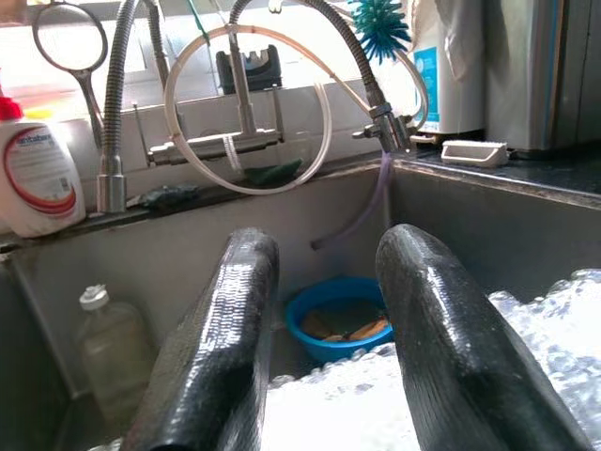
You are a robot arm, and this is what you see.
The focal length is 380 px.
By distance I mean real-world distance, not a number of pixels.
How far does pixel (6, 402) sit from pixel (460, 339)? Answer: 46.2 cm
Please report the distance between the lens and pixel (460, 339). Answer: 5.9 cm
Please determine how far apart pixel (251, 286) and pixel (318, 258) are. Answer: 52.9 cm
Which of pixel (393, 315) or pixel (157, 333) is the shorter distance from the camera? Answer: Pixel (393, 315)
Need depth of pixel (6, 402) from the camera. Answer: 36.3 cm
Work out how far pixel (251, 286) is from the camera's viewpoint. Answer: 6.8 cm
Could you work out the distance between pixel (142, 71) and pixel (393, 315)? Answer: 52.8 cm
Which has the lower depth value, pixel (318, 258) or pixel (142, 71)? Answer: Pixel (142, 71)
